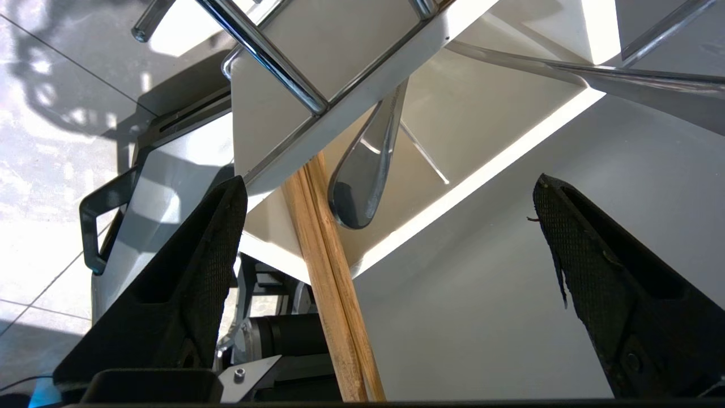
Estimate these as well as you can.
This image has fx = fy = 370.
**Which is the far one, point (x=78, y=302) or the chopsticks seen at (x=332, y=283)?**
point (x=78, y=302)

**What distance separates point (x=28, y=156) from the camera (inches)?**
25.5

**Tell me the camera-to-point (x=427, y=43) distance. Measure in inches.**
4.6

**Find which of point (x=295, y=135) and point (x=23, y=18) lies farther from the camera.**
point (x=23, y=18)

